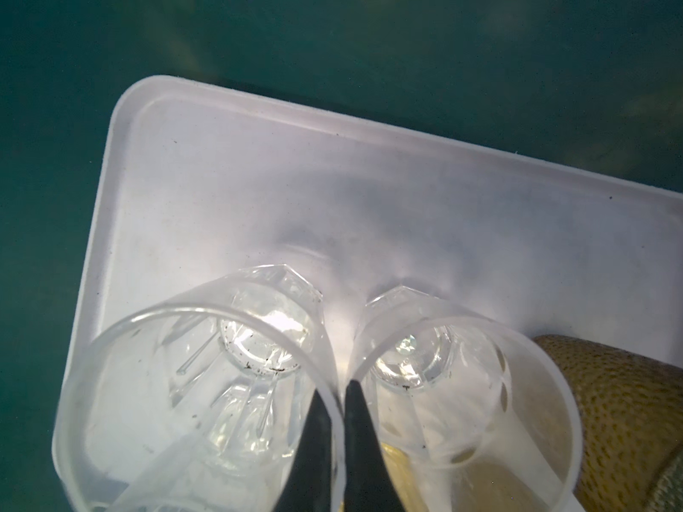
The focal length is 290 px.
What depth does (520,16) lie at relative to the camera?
0.607ft

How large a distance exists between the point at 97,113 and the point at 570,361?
12.56 inches

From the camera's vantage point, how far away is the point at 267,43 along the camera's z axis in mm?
183

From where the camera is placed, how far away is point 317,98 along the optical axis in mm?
186

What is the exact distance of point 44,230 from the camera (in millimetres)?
190

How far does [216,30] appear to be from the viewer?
0.597ft

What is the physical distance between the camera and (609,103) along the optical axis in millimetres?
190

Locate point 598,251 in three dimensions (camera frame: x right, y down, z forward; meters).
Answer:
(0.165, -0.003, 0.195)

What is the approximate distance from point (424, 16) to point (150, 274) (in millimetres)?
244

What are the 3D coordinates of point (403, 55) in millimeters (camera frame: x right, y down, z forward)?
(40, -122, 185)

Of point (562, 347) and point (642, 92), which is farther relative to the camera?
point (642, 92)

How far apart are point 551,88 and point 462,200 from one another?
0.285 ft

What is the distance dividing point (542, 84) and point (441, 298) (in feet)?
0.47

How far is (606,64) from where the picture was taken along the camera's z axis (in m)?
0.19

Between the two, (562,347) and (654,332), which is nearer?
(562,347)

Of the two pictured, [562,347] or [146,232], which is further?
[146,232]

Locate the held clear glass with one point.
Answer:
(182, 390)

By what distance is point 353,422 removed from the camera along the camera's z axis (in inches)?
3.08
